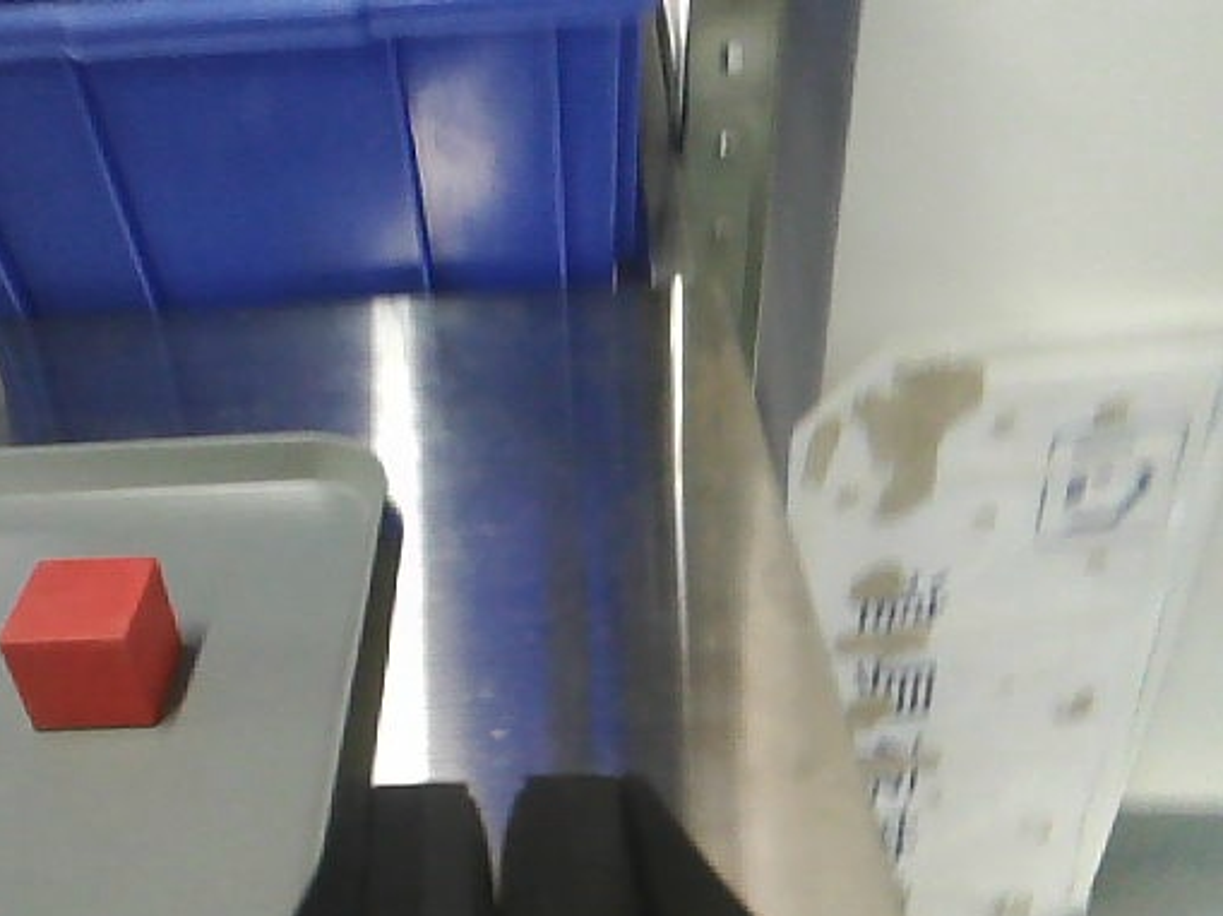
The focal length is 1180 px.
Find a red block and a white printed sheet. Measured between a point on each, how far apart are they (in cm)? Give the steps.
Red block: pixel (90, 640), depth ≈ 31.2 cm
White printed sheet: pixel (1024, 626), depth ≈ 91.8 cm
Difference in the image plane ≈ 51.8 cm
Depth difference = 91.8 - 31.2 = 60.6 cm
Total distance = √(difference in the image plane² + depth difference²) = √(51.8² + 60.6²) = 79.7 cm
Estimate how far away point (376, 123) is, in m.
0.501
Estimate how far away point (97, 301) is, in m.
0.576
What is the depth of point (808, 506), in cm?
84.9
